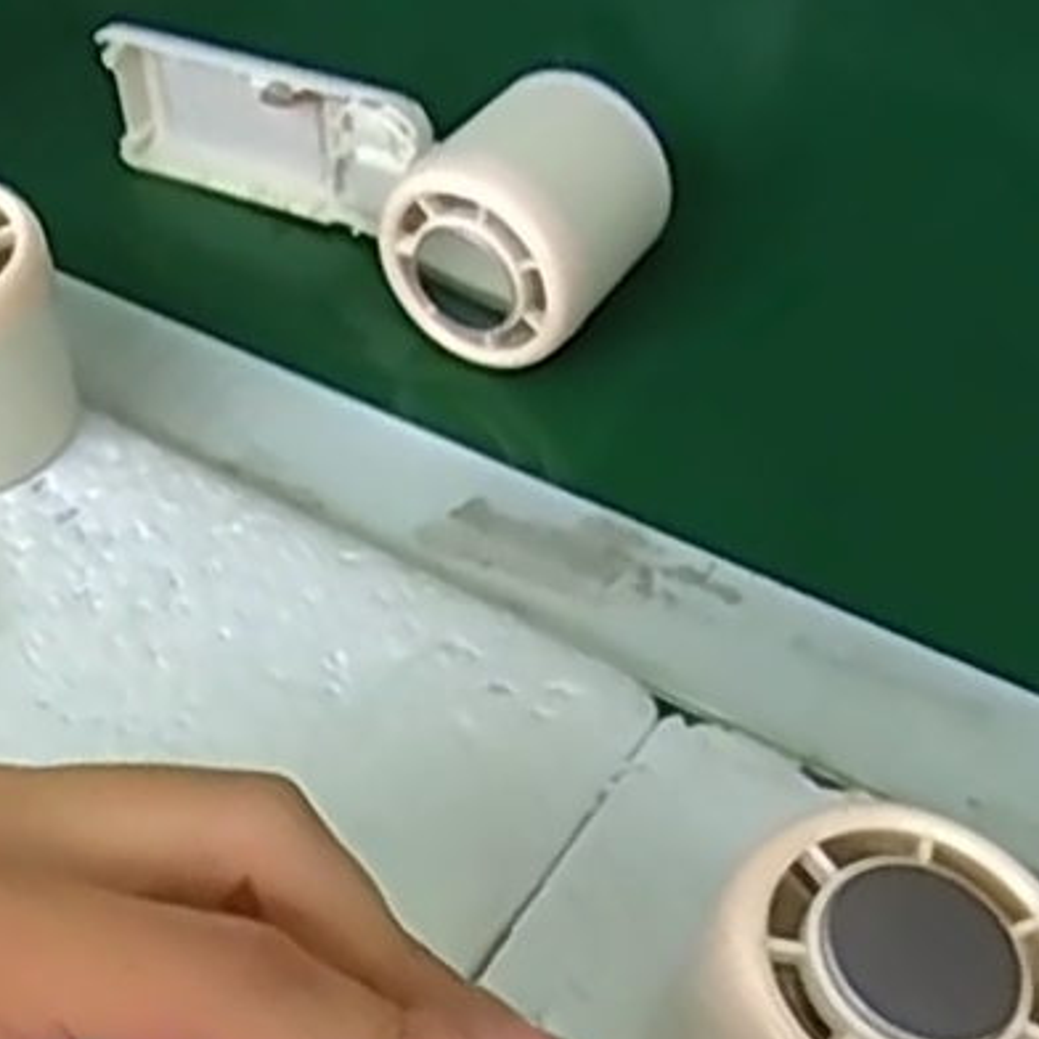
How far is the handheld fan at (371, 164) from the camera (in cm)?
44.7
